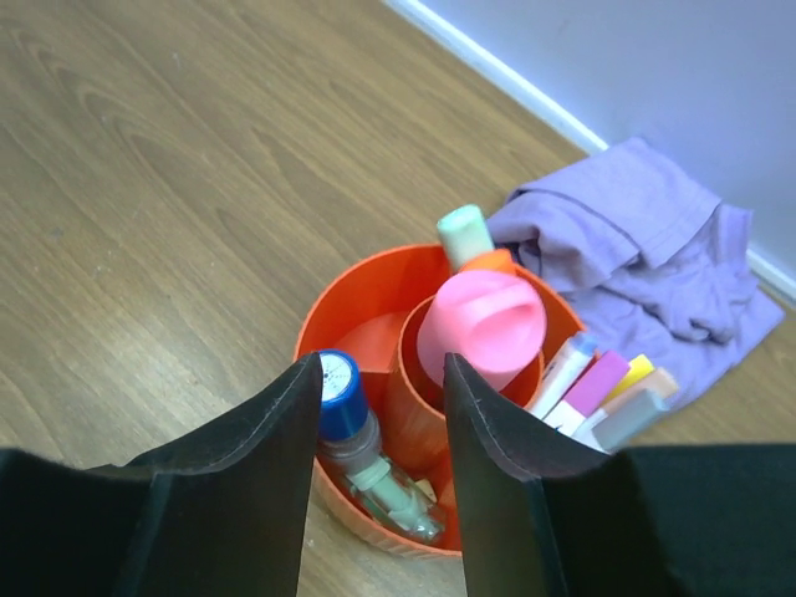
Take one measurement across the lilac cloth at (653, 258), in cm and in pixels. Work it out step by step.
True size ~ 20.4 cm
Endpoints: (564, 167), (746, 352)
Size in the image = sqrt((746 - 564)**2 + (352 - 167)**2) = 260 px
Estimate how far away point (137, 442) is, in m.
0.269
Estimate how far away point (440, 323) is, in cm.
17.3
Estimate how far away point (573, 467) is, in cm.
6.7
